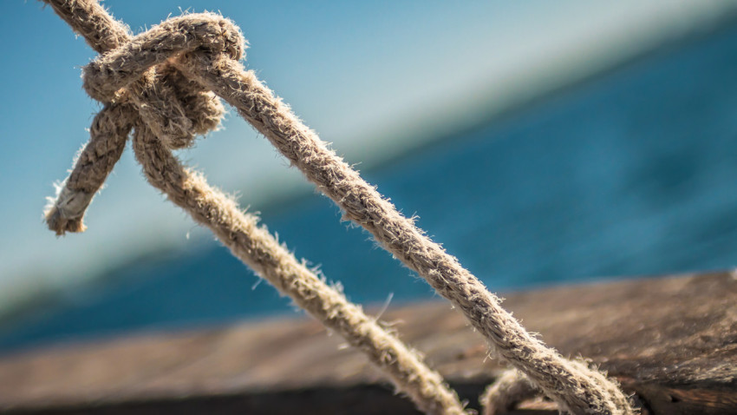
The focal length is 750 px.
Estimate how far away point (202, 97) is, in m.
0.25
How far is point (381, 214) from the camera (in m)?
0.24
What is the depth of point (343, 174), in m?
0.24
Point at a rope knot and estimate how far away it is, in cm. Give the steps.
Position in the image: (144, 100)
Endpoints: (47, 221), (215, 15)
Size in pixels = sqrt((215 - 47)^2 + (221 - 15)^2) = 266 px
Real size ≈ 8.5 cm
Depth = focal length * real size / size in pixels = 750 * 8.5 / 266 = 24.0 cm
